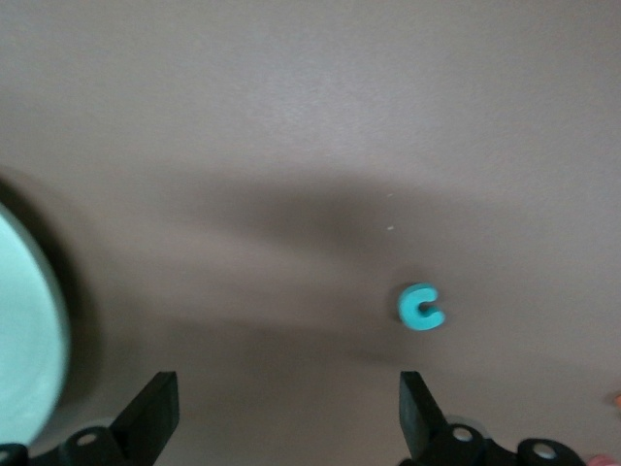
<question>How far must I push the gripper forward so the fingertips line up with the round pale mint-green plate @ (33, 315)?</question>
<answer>5.3 centimetres</answer>
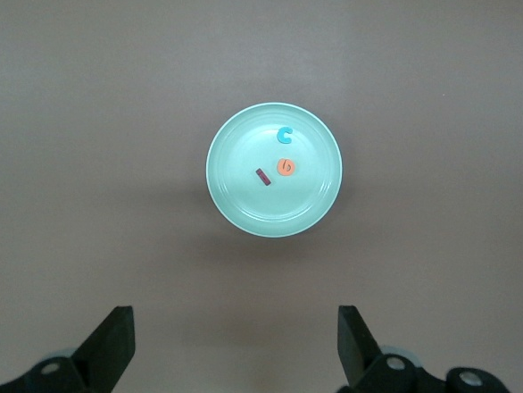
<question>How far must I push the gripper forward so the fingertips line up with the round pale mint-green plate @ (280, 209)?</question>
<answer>36.7 centimetres</answer>
